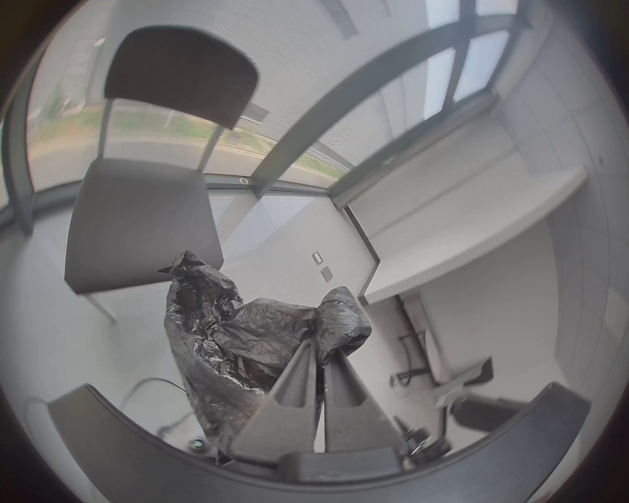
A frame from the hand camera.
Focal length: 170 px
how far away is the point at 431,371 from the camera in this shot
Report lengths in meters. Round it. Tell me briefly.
The camera sees the point at 431,371 at a depth of 1.38 m.
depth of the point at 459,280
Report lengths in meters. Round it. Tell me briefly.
The point at 459,280 sits 2.12 m from the camera.
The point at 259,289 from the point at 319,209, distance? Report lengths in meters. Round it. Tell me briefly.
The estimated distance from the point at 319,209 to the point at 259,289 is 1.32 m.
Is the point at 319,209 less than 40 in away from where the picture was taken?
No.
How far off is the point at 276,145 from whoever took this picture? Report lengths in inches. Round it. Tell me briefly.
Relative to the camera, the point at 276,145 sits at a depth of 42 in.
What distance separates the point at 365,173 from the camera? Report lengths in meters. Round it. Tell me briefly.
From where the picture was taken, the point at 365,173 is about 2.21 m away.
